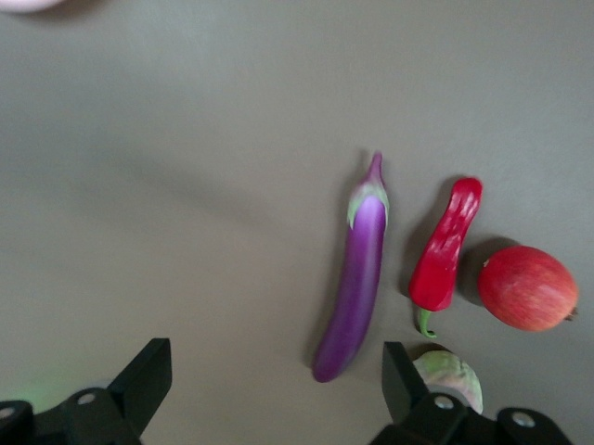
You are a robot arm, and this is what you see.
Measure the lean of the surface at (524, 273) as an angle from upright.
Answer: 48 degrees
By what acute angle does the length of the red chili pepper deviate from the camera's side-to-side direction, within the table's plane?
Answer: 80 degrees
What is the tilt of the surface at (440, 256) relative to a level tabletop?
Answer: 14 degrees
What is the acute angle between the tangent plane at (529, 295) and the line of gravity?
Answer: 67 degrees
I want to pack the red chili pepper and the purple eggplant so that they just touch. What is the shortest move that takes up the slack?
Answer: 33 mm
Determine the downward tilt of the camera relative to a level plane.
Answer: 75 degrees
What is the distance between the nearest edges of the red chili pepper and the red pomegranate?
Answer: 20 mm
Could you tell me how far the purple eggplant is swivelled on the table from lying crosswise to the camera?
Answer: 80 degrees
